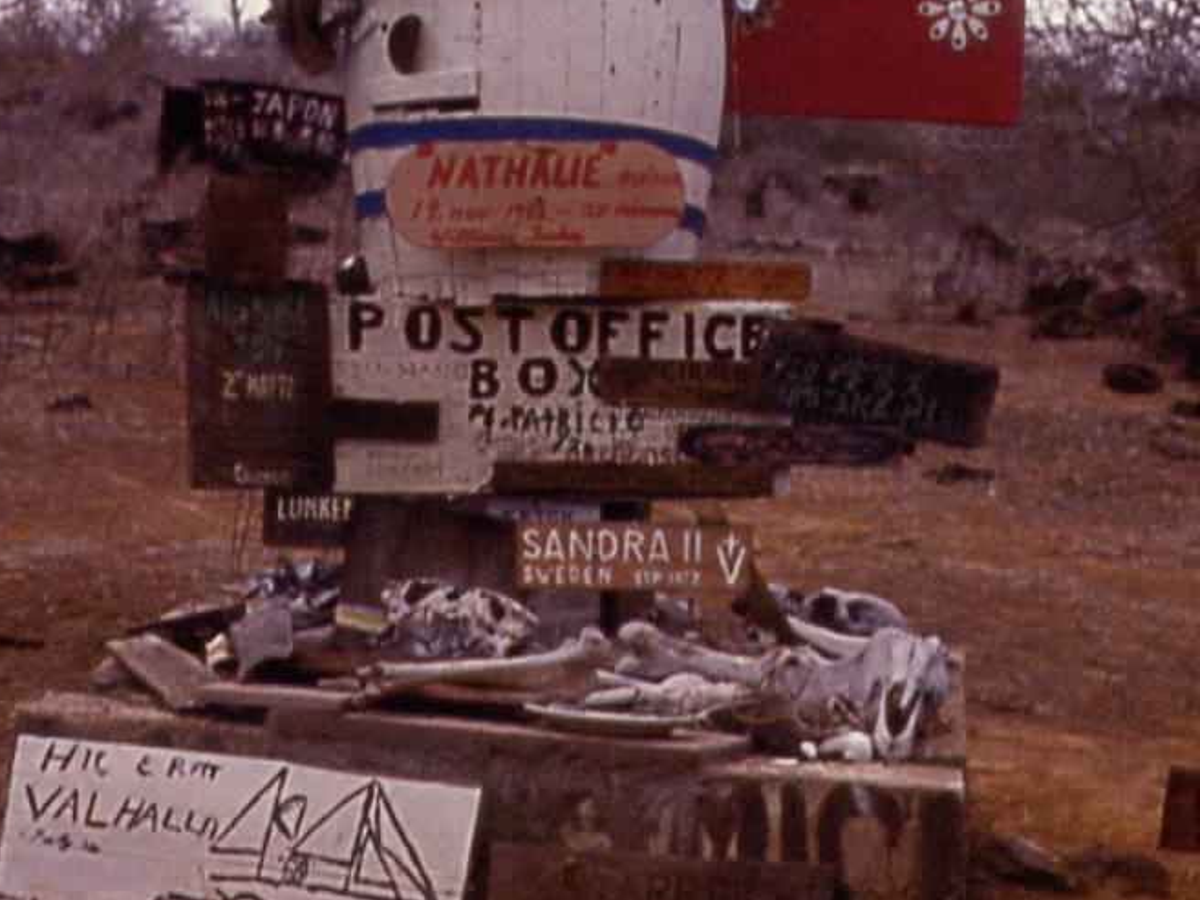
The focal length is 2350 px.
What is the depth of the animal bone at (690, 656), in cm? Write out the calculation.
Opposite edges: (617, 638), (766, 671)
Real span: about 38.5 cm
Span in the image = sqrt((766 - 617)^2 + (671 - 638)^2) = 153 px
Distance = focal length * real span / span in the image = 2350 * 38.5 / 153 = 591.3 cm
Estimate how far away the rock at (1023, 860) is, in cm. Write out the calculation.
Opposite edges: (975, 849), (1085, 882)
Real span: about 30.0 cm
Span in the image = sqrt((1085 - 975)^2 + (882 - 849)^2) = 115 px
Distance = focal length * real span / span in the image = 2350 * 30.0 / 115 = 613.0 cm
